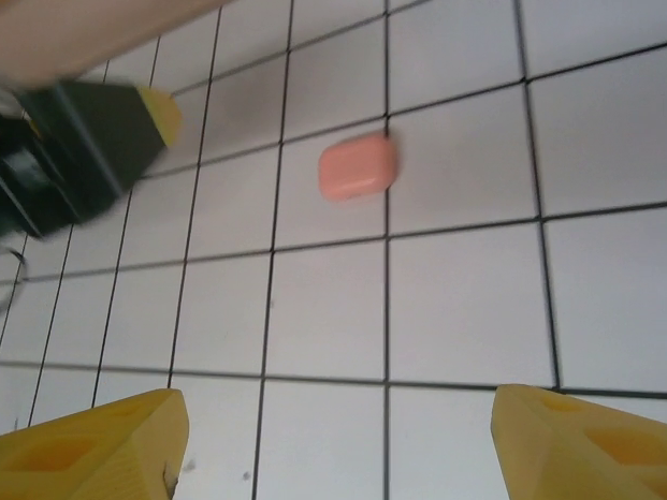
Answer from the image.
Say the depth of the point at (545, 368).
approximately 0.236 m
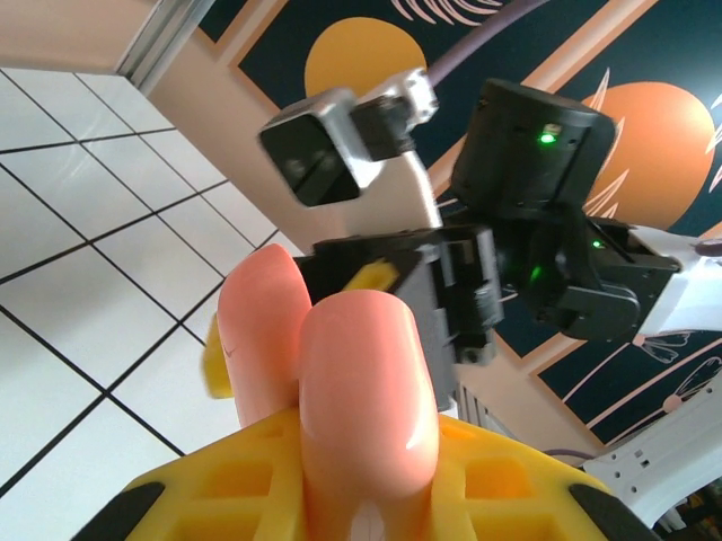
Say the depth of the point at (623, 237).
approximately 0.292 m
